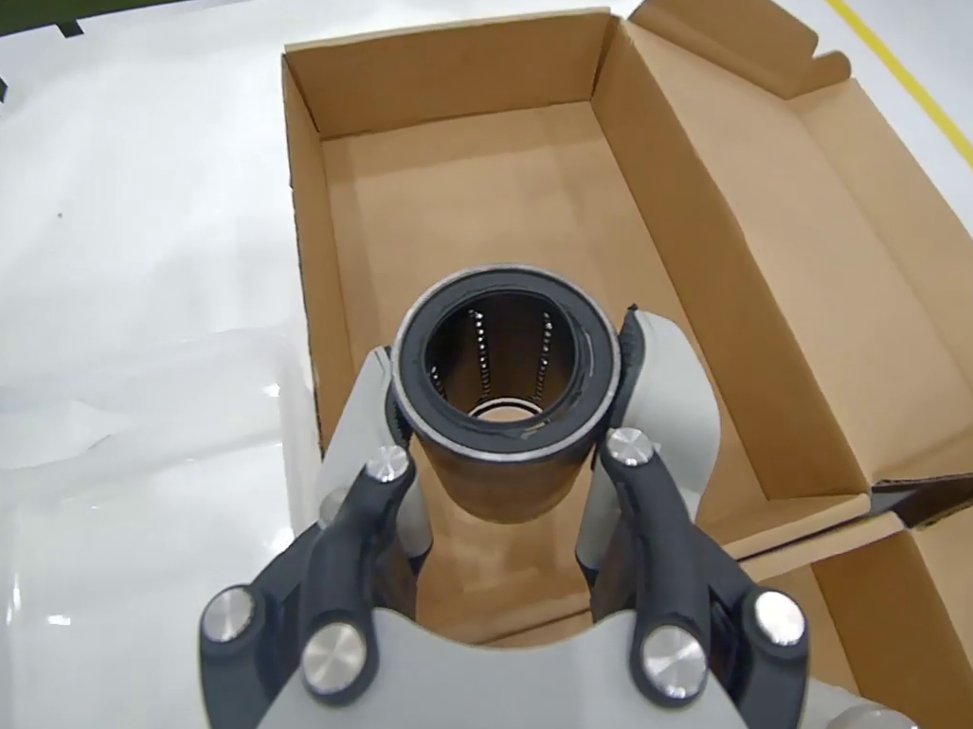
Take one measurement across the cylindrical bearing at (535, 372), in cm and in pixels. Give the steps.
Physical size: about 5.2 cm
Edges: (419, 438), (615, 329)
Size in the image = sqrt((615 - 419)^2 + (438 - 329)^2) = 224 px
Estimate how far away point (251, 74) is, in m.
0.346
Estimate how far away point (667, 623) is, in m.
0.061
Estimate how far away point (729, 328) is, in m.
0.245
